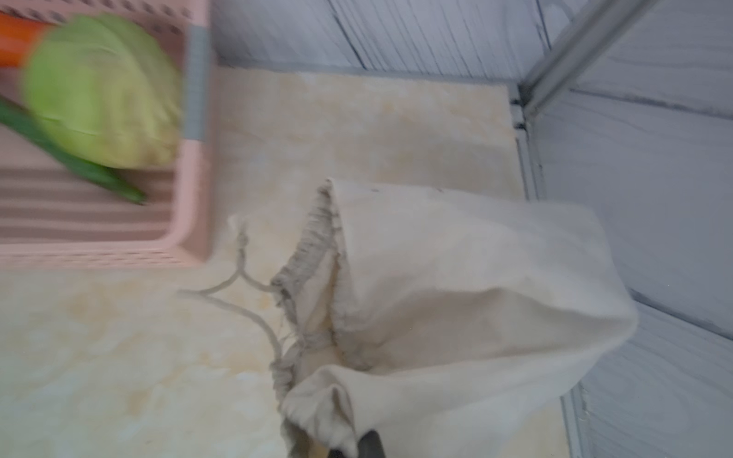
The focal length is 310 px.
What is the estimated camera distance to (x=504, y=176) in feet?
1.106

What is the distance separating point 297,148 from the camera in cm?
29.6

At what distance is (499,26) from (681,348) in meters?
0.297

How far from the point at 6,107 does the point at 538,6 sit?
42.3 cm

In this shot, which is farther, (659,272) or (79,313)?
(659,272)

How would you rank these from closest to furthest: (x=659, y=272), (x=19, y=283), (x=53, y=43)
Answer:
(x=53, y=43)
(x=19, y=283)
(x=659, y=272)

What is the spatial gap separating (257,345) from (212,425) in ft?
0.200

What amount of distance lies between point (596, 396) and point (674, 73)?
0.917 ft

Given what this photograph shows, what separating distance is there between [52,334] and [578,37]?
1.621ft

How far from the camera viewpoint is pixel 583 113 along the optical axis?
0.349m

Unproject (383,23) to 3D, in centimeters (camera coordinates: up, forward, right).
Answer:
(16.6, 29.4, 1.4)

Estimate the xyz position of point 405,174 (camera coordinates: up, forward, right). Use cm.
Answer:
(4.7, 31.3, 3.7)

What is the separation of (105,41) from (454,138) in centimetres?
28.8

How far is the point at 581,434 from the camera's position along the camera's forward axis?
0.917 ft

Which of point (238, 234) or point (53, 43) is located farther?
point (238, 234)

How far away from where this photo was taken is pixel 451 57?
330 millimetres

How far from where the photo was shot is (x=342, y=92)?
1.066 feet

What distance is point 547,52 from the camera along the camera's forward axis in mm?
336

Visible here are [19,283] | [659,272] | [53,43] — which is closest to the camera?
[53,43]

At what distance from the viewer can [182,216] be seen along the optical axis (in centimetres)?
17.2

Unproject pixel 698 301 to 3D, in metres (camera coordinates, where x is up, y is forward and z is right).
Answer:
(-0.054, 0.254, 0.259)

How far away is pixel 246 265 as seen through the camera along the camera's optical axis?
9.91 inches

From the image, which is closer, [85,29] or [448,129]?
[85,29]
